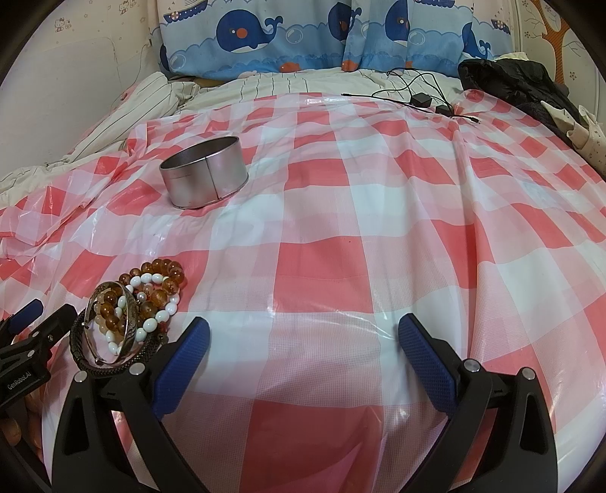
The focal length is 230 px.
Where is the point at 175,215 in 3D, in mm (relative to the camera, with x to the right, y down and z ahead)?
(-131, -40, 210)

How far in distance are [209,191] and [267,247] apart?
107 mm

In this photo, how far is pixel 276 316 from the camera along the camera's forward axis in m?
0.126

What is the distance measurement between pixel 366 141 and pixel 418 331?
23.0 centimetres

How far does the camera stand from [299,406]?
0.089m

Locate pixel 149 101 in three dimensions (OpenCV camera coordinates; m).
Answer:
(-0.528, -0.519, 0.530)

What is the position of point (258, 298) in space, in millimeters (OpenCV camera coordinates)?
(-27, 26, 134)

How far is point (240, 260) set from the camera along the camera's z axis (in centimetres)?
15.6

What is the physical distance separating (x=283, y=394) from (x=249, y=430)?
25 millimetres

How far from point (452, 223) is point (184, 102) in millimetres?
1026

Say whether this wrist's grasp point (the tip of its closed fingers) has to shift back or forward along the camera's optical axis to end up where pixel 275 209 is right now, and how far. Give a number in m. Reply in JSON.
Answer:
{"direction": "forward", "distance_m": 0.054}

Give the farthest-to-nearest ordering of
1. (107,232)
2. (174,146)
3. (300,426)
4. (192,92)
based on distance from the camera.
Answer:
(192,92) > (174,146) > (107,232) > (300,426)

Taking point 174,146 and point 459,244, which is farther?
point 174,146

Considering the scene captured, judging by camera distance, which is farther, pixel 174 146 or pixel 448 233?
pixel 174 146

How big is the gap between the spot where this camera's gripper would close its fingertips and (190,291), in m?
0.081

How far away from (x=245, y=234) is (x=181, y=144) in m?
0.266

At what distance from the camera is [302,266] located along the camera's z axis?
5.77 inches

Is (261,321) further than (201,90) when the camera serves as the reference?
No

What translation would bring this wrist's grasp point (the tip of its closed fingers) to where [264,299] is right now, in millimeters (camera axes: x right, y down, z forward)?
(-25, -10, 4)

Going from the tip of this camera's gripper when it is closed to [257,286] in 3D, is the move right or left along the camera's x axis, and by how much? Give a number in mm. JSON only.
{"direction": "left", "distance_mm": 30}

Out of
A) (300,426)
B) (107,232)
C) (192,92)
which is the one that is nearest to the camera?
(300,426)

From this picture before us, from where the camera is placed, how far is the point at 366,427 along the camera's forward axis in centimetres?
7.9

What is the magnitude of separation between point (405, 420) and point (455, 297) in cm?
6.9

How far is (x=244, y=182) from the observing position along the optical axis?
0.242 meters

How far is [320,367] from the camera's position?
103mm

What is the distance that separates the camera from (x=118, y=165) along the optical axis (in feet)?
1.209

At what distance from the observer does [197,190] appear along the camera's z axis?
0.210 meters
